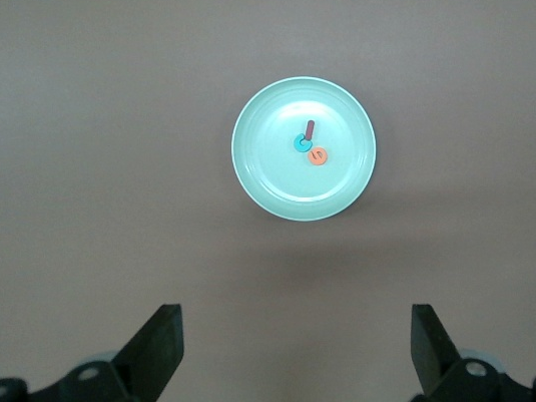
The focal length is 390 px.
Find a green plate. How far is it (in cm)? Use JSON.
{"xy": [270, 171], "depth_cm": 55.0}
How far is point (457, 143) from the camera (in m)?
0.55
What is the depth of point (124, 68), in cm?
54.8
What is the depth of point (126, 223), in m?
0.57
